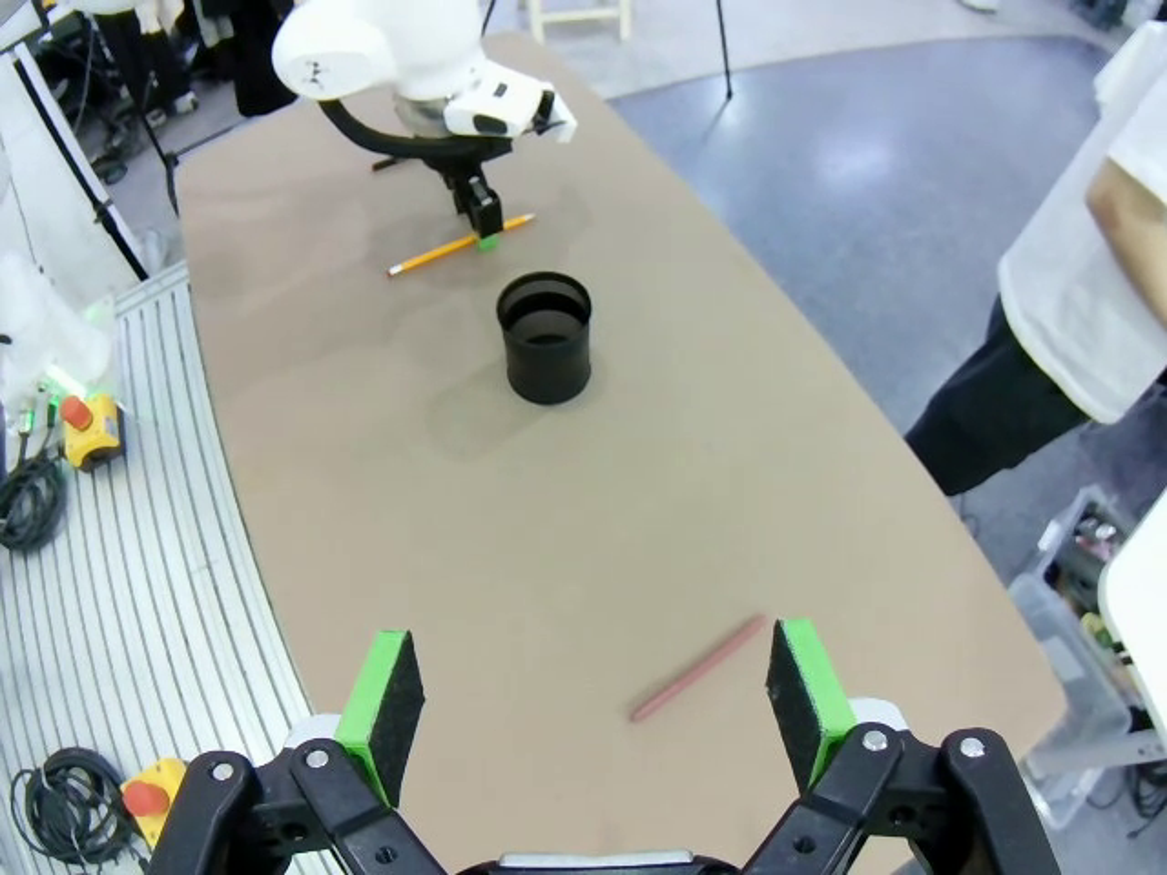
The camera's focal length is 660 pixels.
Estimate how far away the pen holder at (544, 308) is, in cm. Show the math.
Physical span ≈ 12.1 cm
Opposite edges: (544, 272), (544, 403)
Span in the image = 403 − 272 = 131 px
Distance = focal length × physical span / span in the image = 660 × 12.1 / 131 = 61.0 cm
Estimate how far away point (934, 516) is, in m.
0.58
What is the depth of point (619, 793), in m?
0.48
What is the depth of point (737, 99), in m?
2.35
